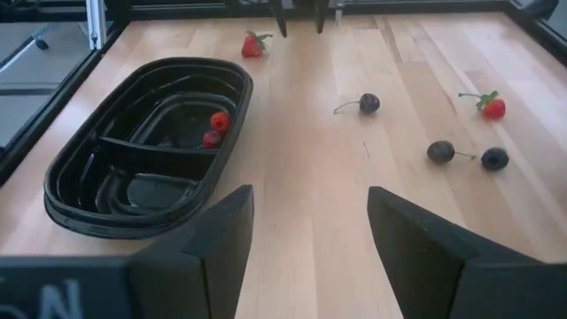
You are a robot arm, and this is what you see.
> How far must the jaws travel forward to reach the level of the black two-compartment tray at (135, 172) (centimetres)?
About 17.6 centimetres.
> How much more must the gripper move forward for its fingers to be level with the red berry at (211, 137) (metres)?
Approx. 0.218 metres.
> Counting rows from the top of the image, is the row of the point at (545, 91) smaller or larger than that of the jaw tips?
The row number is smaller for the point at (545, 91).
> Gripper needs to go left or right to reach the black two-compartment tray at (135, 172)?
Looks like left.
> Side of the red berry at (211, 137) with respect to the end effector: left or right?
Going by the photo, left.
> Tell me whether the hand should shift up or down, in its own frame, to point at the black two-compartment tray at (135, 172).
Shift down.
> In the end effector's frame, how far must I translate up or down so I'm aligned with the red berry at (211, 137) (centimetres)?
You'd move 3.5 centimetres down.
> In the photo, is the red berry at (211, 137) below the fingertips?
No.
